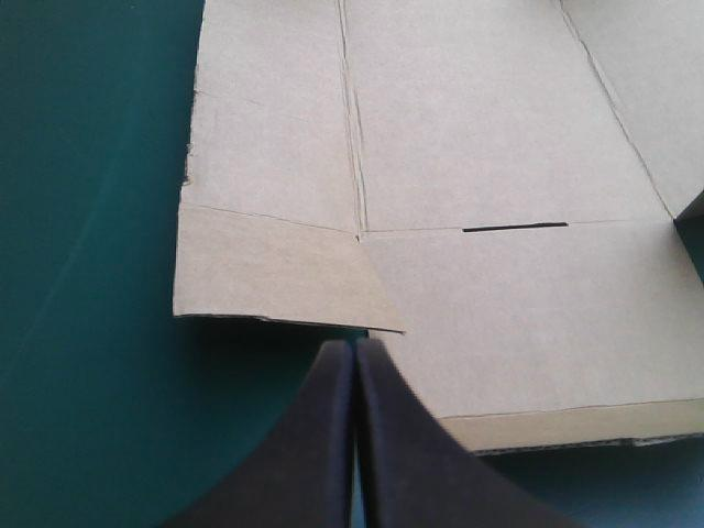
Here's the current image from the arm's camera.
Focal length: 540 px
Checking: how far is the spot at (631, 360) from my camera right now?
26.7 centimetres

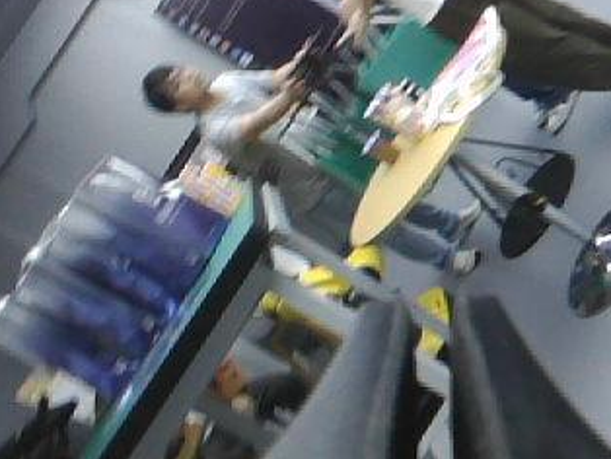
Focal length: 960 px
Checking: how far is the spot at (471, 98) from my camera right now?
250.1 centimetres

